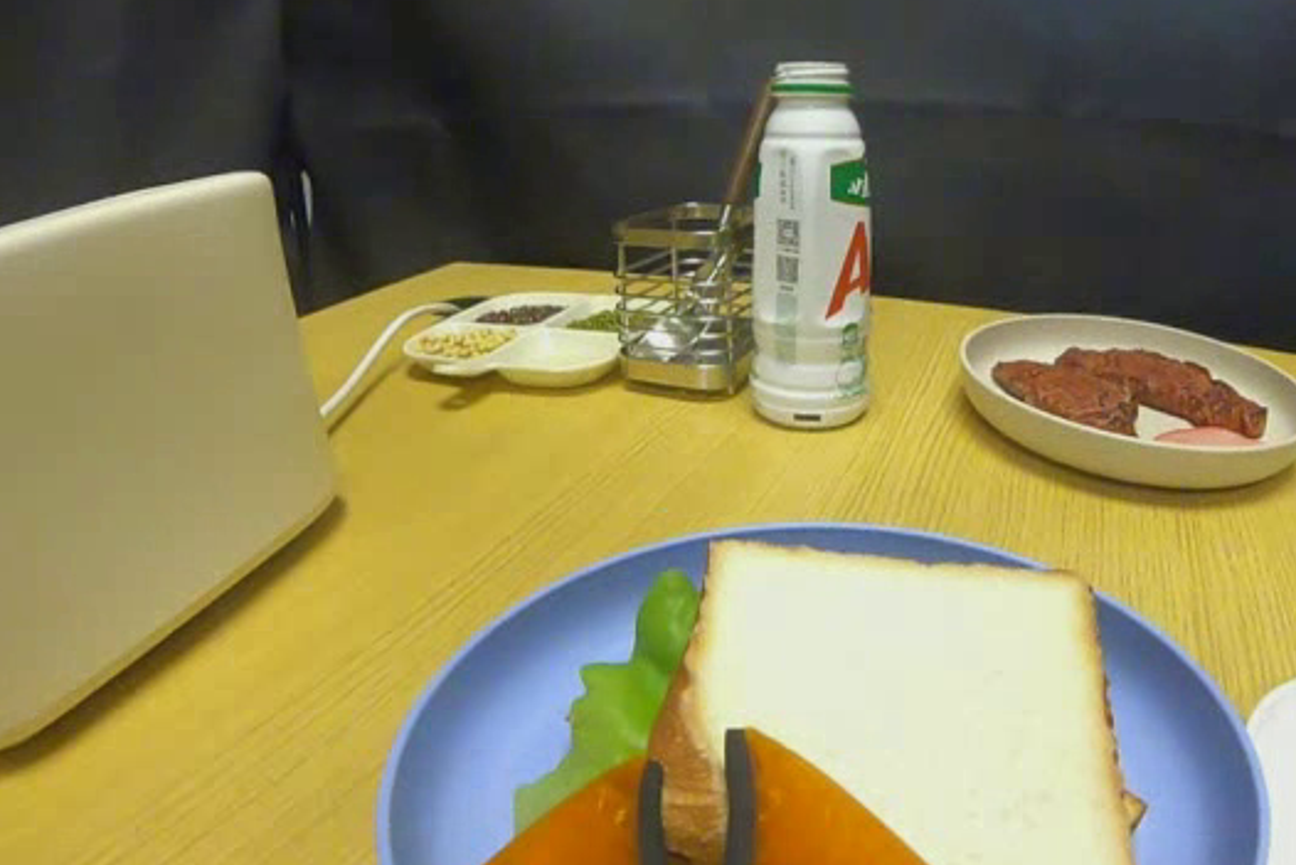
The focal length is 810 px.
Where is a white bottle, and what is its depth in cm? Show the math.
Position in the image: (816, 220)
Edges: (753, 245), (871, 244)
Size in pixels = √((871 - 753)² + (245 - 244)²) = 118 px
Actual size ≈ 5.6 cm
Distance = focal length × actual size / size in pixels = 810 × 5.6 / 118 = 38.4 cm
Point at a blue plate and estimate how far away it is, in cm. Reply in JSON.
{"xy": [486, 725], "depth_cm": 18.7}
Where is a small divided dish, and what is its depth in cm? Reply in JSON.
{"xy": [540, 356], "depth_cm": 47.7}
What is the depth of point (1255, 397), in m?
0.382
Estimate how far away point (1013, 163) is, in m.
0.625
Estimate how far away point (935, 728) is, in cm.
14.1
